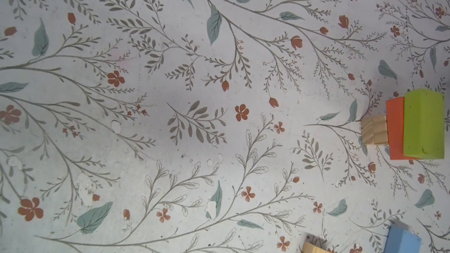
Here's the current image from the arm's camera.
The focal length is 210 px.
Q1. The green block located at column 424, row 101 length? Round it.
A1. Around 6 cm.

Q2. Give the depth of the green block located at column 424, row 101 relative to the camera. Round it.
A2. Around 20 cm.

